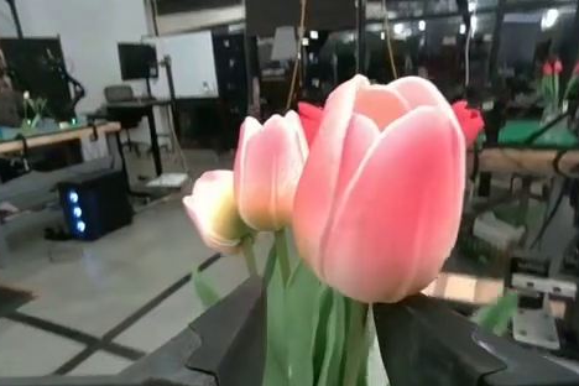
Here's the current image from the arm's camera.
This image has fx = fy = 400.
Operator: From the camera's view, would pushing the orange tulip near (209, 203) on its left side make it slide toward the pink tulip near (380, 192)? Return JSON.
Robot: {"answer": "yes"}
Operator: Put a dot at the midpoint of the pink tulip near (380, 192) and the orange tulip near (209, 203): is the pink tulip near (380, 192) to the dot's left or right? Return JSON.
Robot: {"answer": "right"}
